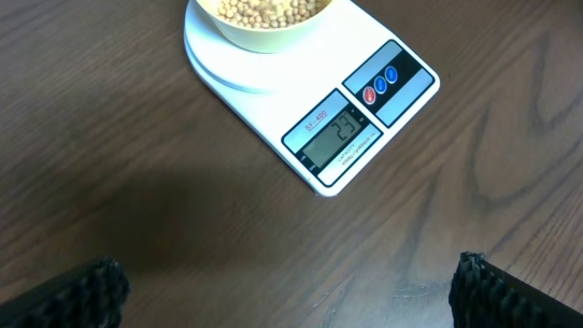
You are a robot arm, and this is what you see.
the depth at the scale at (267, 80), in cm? ~28.5 cm
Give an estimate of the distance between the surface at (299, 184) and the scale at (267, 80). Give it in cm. ~8.9 cm
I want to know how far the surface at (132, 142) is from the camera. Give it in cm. ~29.7 cm
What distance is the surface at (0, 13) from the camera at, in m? ~0.338 m
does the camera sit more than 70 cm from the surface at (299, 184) no
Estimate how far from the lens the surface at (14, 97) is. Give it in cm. ~30.9 cm
